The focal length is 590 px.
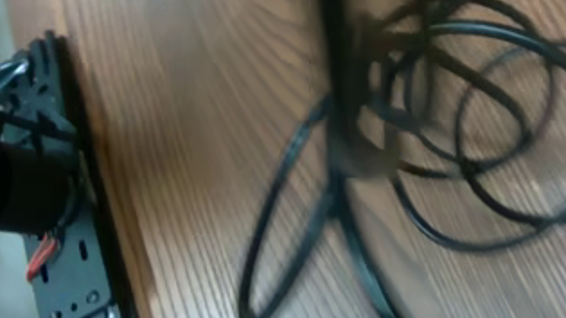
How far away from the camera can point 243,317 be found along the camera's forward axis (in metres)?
0.39

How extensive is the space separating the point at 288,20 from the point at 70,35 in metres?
0.22

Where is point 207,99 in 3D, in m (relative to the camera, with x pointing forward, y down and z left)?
(0.444, -0.045, 0.057)

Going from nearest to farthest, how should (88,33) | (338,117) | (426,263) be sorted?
(426,263), (338,117), (88,33)

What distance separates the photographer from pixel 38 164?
1.352 feet

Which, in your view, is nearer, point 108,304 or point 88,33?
point 108,304

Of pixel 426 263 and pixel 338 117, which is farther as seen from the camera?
pixel 338 117

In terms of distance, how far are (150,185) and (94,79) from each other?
11.8 cm

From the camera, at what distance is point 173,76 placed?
0.46 m

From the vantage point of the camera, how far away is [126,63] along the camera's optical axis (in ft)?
1.61

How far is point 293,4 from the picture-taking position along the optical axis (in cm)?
42.6

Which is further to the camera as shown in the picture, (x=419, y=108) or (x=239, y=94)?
(x=239, y=94)

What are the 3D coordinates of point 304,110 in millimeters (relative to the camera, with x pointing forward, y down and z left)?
(404, -34, -15)

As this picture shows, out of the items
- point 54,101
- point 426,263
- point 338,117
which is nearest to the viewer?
point 426,263

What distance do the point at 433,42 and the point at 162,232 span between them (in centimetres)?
23.7

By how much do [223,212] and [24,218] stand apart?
0.450ft

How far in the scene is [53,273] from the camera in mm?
441

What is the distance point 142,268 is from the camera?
0.44m

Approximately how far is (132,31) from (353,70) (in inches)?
8.18

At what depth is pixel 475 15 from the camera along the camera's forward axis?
0.36 metres

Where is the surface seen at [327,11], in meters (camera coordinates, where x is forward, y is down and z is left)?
(0.412, -0.105, -0.032)

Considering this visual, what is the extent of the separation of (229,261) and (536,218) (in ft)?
0.66

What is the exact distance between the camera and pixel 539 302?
314 mm
